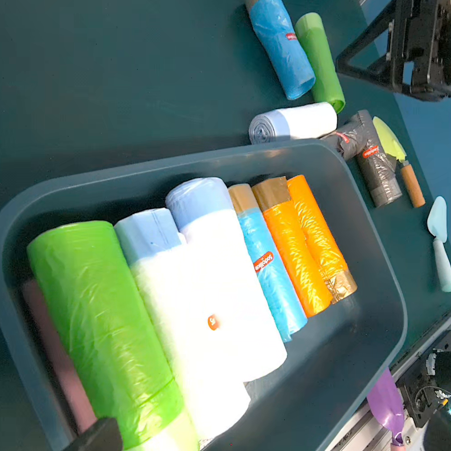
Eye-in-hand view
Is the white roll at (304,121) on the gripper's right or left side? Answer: Right
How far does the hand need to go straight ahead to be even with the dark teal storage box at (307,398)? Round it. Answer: Around 6 inches
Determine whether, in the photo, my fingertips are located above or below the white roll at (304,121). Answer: Below
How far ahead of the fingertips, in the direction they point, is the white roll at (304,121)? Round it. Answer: Around 14 inches
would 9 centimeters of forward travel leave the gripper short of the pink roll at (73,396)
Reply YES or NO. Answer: NO
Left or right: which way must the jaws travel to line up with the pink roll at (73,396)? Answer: Left
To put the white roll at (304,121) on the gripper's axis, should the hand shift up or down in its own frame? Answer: Up
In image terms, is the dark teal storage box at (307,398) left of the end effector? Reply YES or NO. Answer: NO
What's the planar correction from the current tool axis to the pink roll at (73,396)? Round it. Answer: Left: 5 inches and down: 3 inches
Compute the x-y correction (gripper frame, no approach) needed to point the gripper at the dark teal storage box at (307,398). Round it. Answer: Right: 1 inch and down: 7 inches
